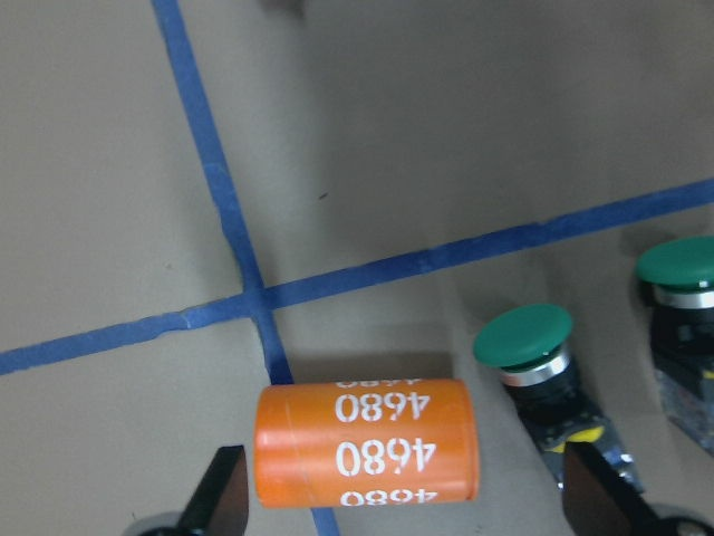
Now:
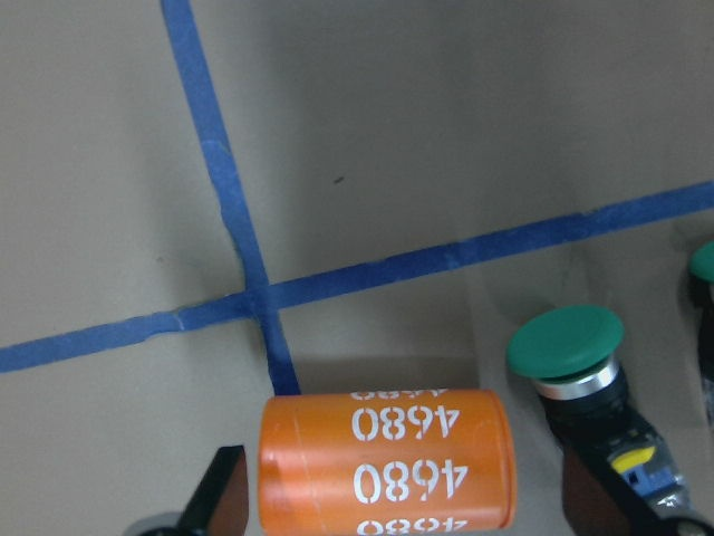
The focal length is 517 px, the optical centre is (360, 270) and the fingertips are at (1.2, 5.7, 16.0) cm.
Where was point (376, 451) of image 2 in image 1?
[356, 431]
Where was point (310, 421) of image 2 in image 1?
[300, 406]
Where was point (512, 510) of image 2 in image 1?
[476, 484]
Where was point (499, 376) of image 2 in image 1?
[470, 368]
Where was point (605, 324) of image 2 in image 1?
[556, 319]
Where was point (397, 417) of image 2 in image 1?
[375, 401]
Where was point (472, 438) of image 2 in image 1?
[439, 419]
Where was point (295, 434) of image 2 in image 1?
[286, 418]
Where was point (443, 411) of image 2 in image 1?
[415, 396]
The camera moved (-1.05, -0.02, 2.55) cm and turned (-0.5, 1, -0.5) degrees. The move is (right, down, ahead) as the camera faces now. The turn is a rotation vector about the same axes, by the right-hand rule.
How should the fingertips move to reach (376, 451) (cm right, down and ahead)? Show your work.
Same point in image 1: (356, 431)
Lens distortion: small
With the camera's turn undone = (356, 431) rotated by (0.5, -1, 0.5) degrees = (346, 426)
Parallax in x = 346 - 376 = -30 px
Pixels from centre = 346 - 360 = -14 px
Depth = (focal length * move right - pixels from centre * move ahead) / parallax = (517 * (-1.05) - (-14) * 2.55) / (-30) = (-542.85 - (-35.7)) / (-30) = -507.15 / (-30) = 16.9 cm
Right of the camera = (x - centre x) * depth / focal length = (376 - 360) * 16.9 / 517 = 0.5 cm
Down from the camera = (y - centre y) * depth / focal length = (451 - 270) * 16.9 / 517 = 5.9 cm
Offset = (right, down, depth) - fingertips = (0.5, 5.9, 16.9) - (1.2, 5.7, 16.0) = (-0.7, 0.2, 0.9) cm
Would closing now pinch that exact spot? maybe
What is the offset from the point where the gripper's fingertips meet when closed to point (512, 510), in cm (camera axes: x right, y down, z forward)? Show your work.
Same point in image 1: (476, 484)
Lens distortion: small
With the camera's turn undone = (476, 484) rotated by (0.5, -1, 0.5) degrees = (464, 479)
Parallax in x = 464 - 512 = -48 px
Pixels from centre = 464 - 360 = 104 px
Depth = (focal length * move right - pixels from centre * move ahead) / parallax = (517 * (-1.05) - 104 * 2.55) / (-48) = (-542.85 - 265.2) / (-48) = -808.05 / (-48) = 16.8 cm
Right of the camera = (x - centre x) * depth / focal length = (512 - 360) * 16.8 / 517 = 4.9 cm
Down from the camera = (y - centre y) * depth / focal length = (510 - 270) * 16.8 / 517 = 7.8 cm
Offset = (right, down, depth) - fingertips = (4.9, 7.8, 16.8) - (1.2, 5.7, 16.0) = (3.7, 2.1, 0.8) cm
Would closing now pinch that exact spot? no
